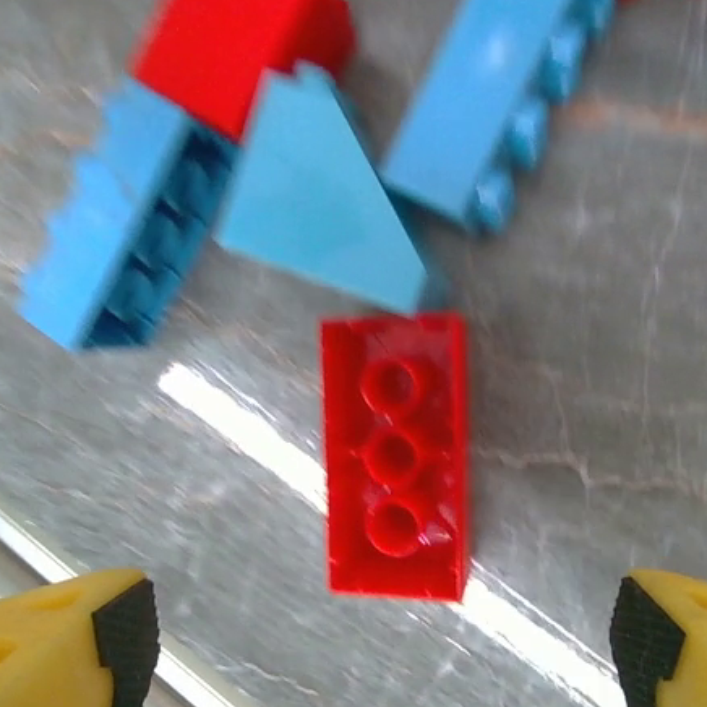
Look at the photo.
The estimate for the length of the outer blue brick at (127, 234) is 6.2 cm.
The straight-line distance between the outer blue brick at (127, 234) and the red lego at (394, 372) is 7.0 cm.
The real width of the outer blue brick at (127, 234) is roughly 3.5 cm.
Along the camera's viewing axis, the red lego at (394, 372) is 14.6 cm out.
